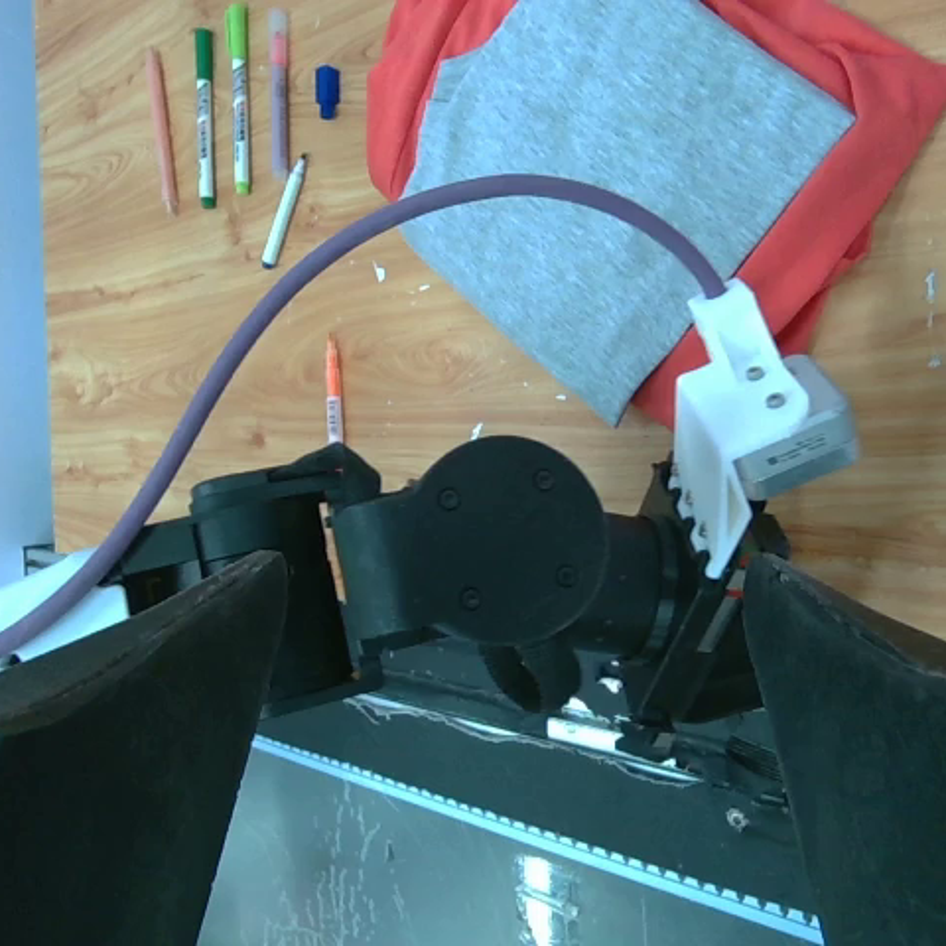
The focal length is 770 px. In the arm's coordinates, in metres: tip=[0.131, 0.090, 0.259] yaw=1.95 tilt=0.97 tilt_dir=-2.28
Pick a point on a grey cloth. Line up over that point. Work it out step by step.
Grey cloth: at (645, 99)
Where the gripper would land: (719, 512)
Offset right in the picture: about -0.067 m
Offset up in the picture: about 0.182 m
Picture right, in the arm's axes = (cos(yaw), sin(yaw)) = (cos(1.95), sin(1.95)) = (-0.370, 0.929)
Picture up, in the arm's axes = (-sin(yaw), cos(yaw)) = (-0.929, -0.370)
Move = offset right * picture right + offset up * picture up = -0.067 * (-0.370, 0.929) + 0.182 * (-0.929, -0.370) = (-0.144, -0.130) m
Target = tip + move = (0.131, 0.090) + (-0.144, -0.130) = (-0.013, -0.040) m
Distance to move = sqrt((-0.144)^2 + (-0.130)^2) = 0.194 m
Lined up to begin with (within 0.02 m)? 0.194 >= 0.02, so no
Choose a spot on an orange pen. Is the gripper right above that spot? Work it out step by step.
Orange pen: at (334, 353)
Where the gripper would land: (719, 512)
Offset right in the picture: about -0.321 m
Offset up in the picture: about 0.081 m
Picture right, in the arm's axes = (cos(yaw), sin(yaw)) = (cos(1.95), sin(1.95)) = (-0.370, 0.929)
Picture up, in the arm's axes = (-sin(yaw), cos(yaw)) = (-0.929, -0.370)
Move = offset right * picture right + offset up * picture up = -0.321 * (-0.370, 0.929) + 0.081 * (-0.929, -0.370) = (0.044, -0.328) m
Target = tip + move = (0.131, 0.090) + (0.044, -0.328) = (0.175, -0.238) m
Distance to move = sqrt(0.044^2 + (-0.328)^2) = 0.331 m
Lined up (within 0.02 m)? 0.331 >= 0.02, so no
